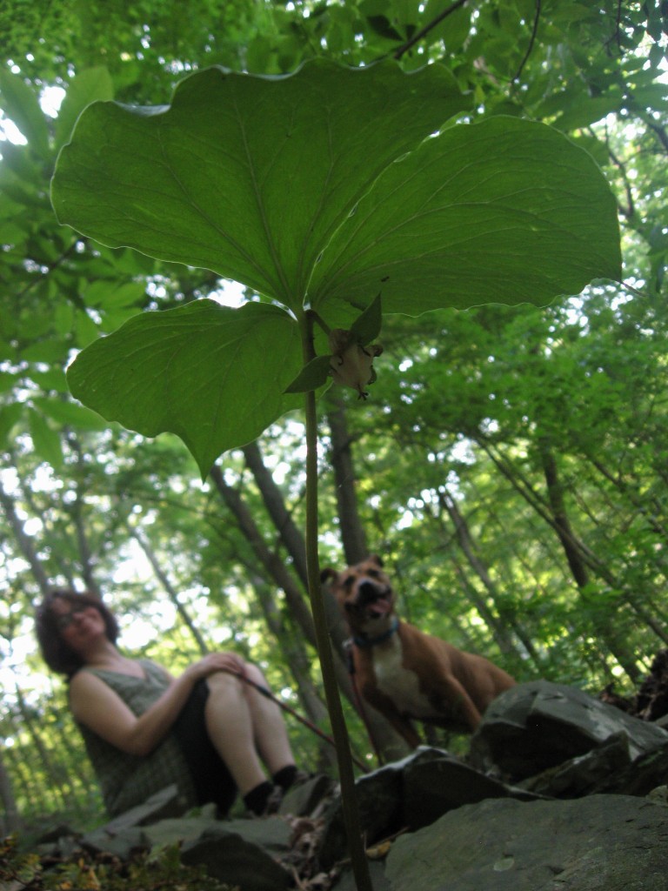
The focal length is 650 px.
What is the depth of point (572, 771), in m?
1.41
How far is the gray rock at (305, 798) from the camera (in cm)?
253.7
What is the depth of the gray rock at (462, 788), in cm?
152.7
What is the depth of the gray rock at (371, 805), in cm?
161.1
